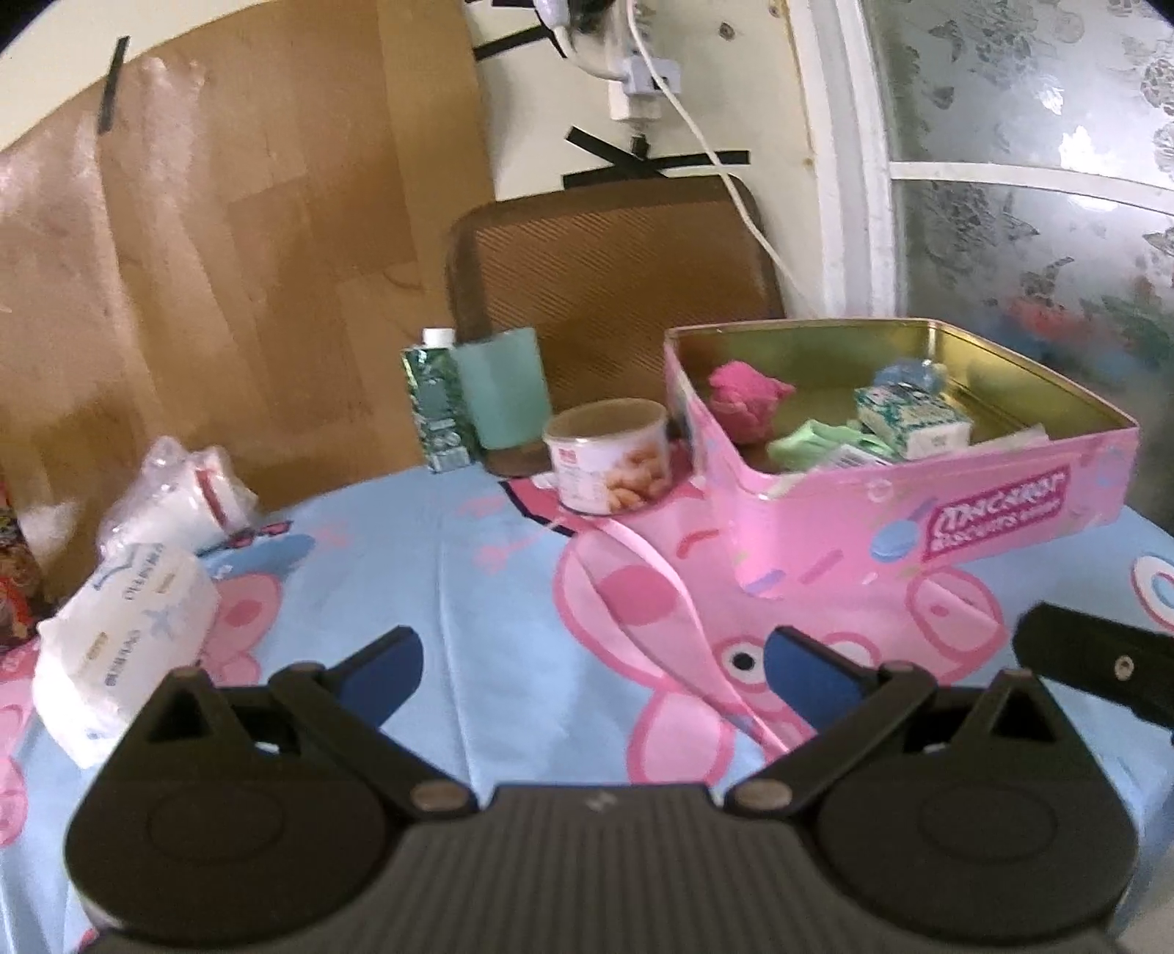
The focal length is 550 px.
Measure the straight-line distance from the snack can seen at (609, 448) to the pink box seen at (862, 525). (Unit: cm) It comes to 16.0 centimeters.
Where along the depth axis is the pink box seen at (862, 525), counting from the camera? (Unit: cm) 23.7 centimeters from the camera.
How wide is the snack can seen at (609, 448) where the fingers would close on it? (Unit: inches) 3.0 inches or so.
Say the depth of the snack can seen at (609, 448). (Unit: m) Around 0.336 meters.
